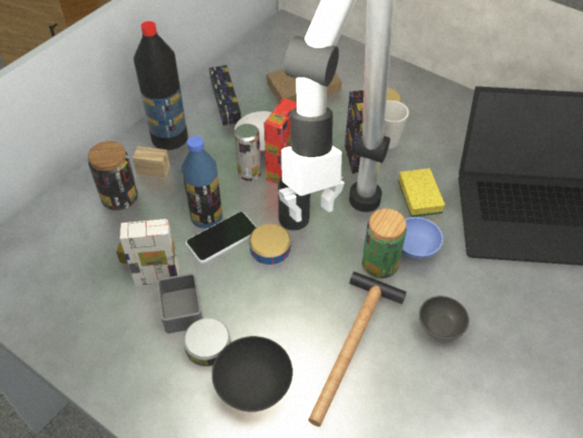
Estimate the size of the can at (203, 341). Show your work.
Real span ~ 8.7 cm
Edges: (190, 359), (220, 320)
Span in the image = sqrt((220 - 190)**2 + (359 - 320)**2) = 49 px
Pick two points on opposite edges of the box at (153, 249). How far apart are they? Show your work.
Real span ~ 9.1 cm
Edges: (126, 256), (173, 245)
Span in the image = sqrt((173 - 126)**2 + (256 - 245)**2) = 48 px
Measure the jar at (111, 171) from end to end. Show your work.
Real span ~ 15.1 cm
Edges: (102, 142), (124, 208)
Span in the image = sqrt((124 - 102)**2 + (208 - 142)**2) = 70 px
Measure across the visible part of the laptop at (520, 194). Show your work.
Real span ~ 35.6 cm
Edges: (520, 88), (520, 260)
Span in the image = 260 - 88 = 172 px
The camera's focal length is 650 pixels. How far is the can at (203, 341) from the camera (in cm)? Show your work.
Distance = focal length * real span / span in the image = 650 * 8.7 / 49 = 115.4 cm
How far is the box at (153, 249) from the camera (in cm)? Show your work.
Distance = focal length * real span / span in the image = 650 * 9.1 / 48 = 123.2 cm
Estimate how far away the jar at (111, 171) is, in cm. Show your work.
Distance = focal length * real span / span in the image = 650 * 15.1 / 70 = 140.2 cm
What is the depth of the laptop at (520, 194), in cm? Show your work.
Distance = focal length * real span / span in the image = 650 * 35.6 / 172 = 134.5 cm
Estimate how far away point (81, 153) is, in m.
1.53
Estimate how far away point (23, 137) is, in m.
1.36
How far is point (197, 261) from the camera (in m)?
1.33
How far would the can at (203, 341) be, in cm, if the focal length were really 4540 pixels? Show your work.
Distance = focal length * real span / span in the image = 4540 * 8.7 / 49 = 806.1 cm
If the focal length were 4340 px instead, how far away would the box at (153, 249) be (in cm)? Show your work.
Distance = focal length * real span / span in the image = 4340 * 9.1 / 48 = 822.8 cm
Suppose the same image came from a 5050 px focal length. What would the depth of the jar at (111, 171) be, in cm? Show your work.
Distance = focal length * real span / span in the image = 5050 * 15.1 / 70 = 1089.4 cm
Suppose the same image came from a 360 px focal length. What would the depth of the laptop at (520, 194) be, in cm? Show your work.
Distance = focal length * real span / span in the image = 360 * 35.6 / 172 = 74.5 cm
